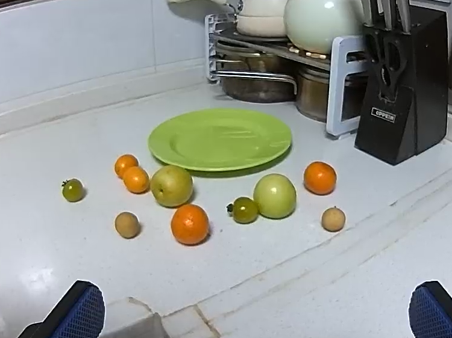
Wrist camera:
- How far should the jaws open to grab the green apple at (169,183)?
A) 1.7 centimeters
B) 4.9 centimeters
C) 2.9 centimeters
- B
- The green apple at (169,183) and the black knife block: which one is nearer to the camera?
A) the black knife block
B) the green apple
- B
